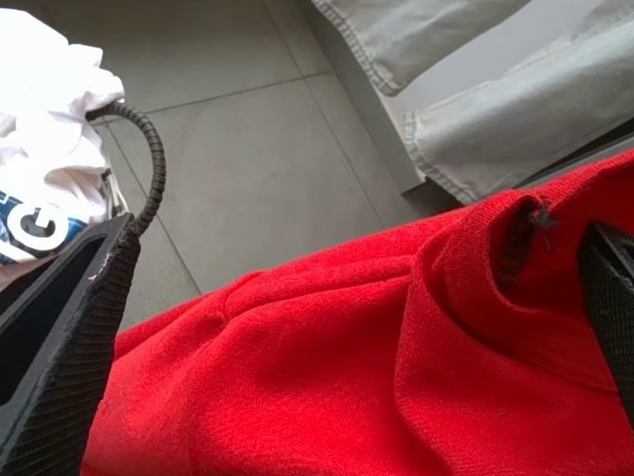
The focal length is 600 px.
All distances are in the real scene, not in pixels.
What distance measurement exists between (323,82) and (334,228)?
415 millimetres

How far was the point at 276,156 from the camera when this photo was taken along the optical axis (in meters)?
1.30

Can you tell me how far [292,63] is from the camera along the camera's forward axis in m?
1.47

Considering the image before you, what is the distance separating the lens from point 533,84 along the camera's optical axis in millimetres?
716

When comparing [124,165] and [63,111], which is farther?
[124,165]

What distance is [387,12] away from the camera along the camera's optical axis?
0.82 m

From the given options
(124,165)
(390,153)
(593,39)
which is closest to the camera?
(593,39)

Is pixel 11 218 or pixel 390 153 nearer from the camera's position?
pixel 11 218

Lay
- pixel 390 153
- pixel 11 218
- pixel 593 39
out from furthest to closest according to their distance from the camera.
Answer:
pixel 390 153
pixel 593 39
pixel 11 218

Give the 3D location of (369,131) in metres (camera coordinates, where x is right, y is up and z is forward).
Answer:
(0.137, 0.278, 1.596)

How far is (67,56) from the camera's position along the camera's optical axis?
547 millimetres

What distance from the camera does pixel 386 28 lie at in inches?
32.56

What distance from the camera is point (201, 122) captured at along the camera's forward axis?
1179 millimetres

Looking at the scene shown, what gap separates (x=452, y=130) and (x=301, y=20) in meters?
0.91

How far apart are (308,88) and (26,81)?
40.11 inches

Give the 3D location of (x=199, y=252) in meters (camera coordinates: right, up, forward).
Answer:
(-0.207, -0.027, 1.063)

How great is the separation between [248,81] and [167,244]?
0.48 metres

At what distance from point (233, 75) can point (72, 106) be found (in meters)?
0.81

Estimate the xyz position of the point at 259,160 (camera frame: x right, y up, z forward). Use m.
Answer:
(-0.121, 0.161, 1.262)

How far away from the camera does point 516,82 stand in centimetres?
74.0

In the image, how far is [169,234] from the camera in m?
1.03

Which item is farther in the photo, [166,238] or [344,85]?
[344,85]

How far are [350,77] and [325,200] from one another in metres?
0.40
